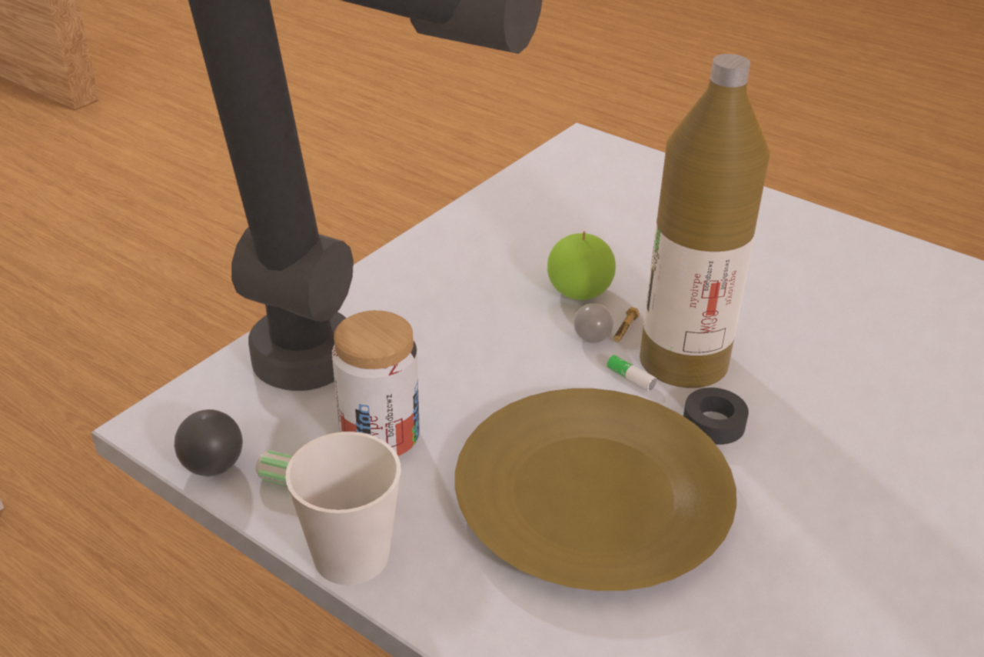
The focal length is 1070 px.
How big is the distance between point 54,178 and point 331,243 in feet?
6.598

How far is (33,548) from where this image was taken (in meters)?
1.735

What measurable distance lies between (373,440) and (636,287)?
0.435 meters

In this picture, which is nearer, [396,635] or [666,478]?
[396,635]

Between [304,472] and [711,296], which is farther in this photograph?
[711,296]

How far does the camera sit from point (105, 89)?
3.113m

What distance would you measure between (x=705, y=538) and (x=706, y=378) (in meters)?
0.209

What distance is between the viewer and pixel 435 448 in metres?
0.952

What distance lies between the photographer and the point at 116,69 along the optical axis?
3.225 m

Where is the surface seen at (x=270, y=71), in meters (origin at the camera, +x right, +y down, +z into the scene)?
(-0.169, -0.196, 0.818)

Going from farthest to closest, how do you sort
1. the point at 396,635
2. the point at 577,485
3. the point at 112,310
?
the point at 112,310 > the point at 577,485 > the point at 396,635

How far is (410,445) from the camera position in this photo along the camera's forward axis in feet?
3.081

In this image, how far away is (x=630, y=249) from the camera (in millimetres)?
1217

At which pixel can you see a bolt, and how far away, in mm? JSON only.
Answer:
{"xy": [626, 323], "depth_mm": 1088}

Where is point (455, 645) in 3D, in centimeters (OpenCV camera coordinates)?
(-2.7, 23.2, 78.6)

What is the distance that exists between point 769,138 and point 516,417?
7.190 ft

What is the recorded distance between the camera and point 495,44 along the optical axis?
0.827 metres

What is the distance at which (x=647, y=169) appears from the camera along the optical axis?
136.7 cm
